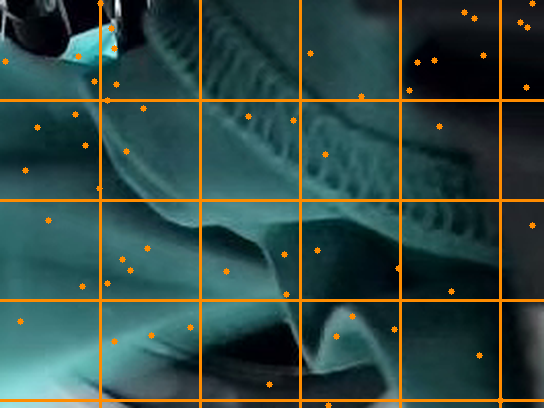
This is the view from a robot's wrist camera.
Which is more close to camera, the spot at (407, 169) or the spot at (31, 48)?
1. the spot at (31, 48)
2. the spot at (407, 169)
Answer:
2
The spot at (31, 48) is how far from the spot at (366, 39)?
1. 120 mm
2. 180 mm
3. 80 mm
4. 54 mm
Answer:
3
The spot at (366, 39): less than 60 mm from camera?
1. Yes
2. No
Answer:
2
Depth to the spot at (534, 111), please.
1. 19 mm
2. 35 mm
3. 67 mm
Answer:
3
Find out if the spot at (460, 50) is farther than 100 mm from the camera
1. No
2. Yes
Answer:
1
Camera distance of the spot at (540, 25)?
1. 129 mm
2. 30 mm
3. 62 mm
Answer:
3
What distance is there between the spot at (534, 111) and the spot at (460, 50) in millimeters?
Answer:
10 mm
